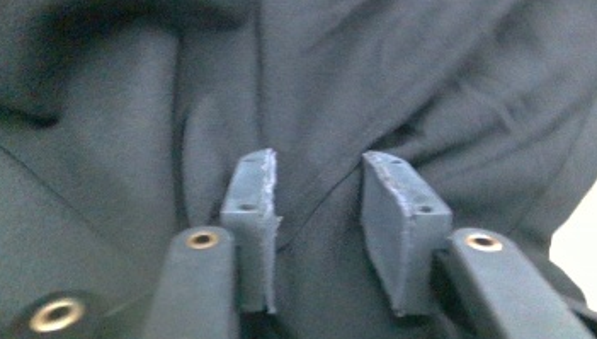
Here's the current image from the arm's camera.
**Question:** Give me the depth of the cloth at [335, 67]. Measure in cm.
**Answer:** 13.7 centimetres

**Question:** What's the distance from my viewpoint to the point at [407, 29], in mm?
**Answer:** 143 millimetres

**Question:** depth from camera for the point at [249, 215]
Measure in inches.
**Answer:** 3.0 inches

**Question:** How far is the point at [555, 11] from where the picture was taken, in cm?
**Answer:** 15.9 centimetres

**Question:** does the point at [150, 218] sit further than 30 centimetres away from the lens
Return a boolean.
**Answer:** False

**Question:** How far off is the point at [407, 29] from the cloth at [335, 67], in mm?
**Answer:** 33 millimetres

